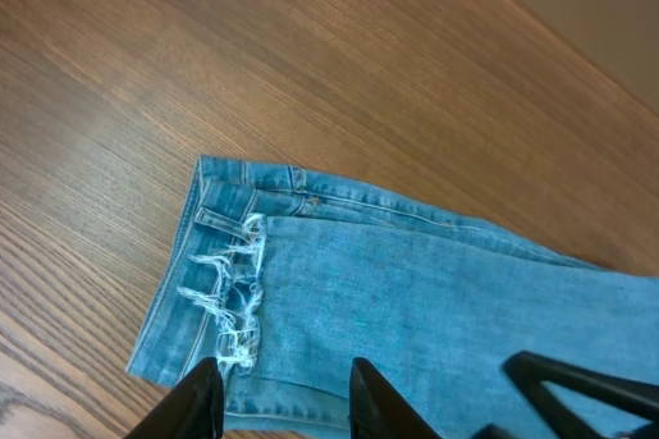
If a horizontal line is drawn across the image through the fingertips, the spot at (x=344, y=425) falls below it.
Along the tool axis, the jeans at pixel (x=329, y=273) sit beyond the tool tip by 0.22 meters.
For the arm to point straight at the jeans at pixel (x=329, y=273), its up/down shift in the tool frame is 0.11 meters down.
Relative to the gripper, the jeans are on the right.
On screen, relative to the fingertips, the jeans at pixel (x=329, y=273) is higher.
